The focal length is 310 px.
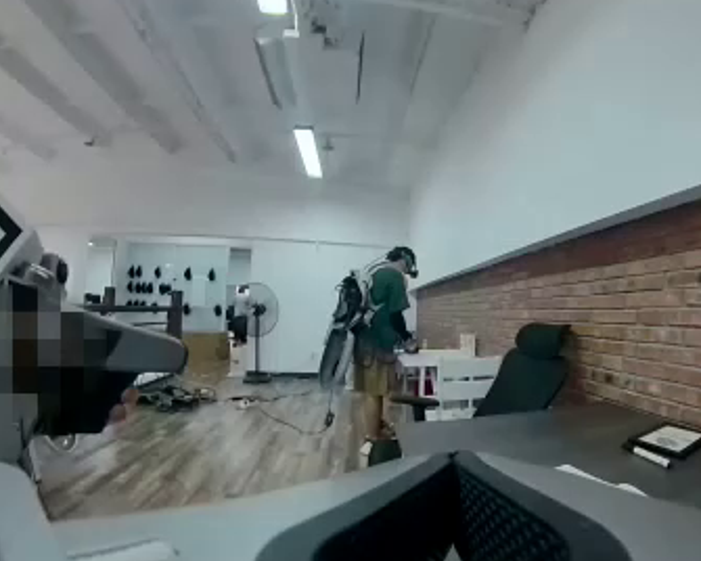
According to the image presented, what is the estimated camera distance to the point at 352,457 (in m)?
2.281

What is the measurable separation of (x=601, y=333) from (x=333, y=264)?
4148 mm

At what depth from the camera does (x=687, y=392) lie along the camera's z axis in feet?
1.724

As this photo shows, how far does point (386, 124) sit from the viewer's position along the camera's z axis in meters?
3.403

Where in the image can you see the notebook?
(630, 488)

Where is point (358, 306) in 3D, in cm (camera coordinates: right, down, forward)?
(5.7, 18.9, 234.5)

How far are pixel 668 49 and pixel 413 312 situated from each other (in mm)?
4484

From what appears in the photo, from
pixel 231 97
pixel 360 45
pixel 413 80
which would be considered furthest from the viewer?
pixel 231 97

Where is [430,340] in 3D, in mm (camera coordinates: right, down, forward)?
(988, 765, 3912)

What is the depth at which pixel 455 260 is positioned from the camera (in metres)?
2.533

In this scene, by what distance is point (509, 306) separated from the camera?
1.770 metres

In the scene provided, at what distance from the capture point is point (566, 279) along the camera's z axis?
1.203m

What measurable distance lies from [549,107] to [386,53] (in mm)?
1743

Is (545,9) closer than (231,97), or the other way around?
(545,9)

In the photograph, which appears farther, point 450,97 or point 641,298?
point 450,97

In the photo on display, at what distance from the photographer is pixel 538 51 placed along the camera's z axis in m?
1.235

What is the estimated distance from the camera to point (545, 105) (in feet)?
3.900

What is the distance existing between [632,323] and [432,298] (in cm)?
311.1
